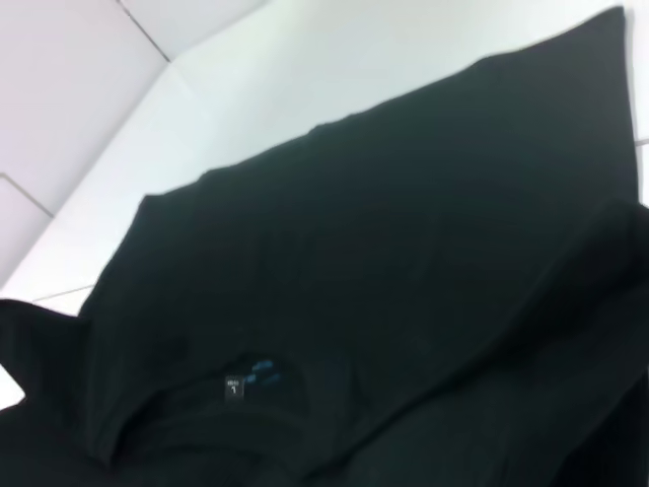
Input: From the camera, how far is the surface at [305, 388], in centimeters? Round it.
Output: approx. 37 cm
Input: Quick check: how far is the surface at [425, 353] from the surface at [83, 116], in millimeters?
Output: approx. 849 mm
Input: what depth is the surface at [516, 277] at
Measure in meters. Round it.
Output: approx. 0.34 m
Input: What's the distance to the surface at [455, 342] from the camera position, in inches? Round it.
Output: approx. 13 in
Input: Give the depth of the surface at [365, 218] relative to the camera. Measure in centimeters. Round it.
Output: approx. 45 cm
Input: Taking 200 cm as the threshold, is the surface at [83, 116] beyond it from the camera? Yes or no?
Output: no
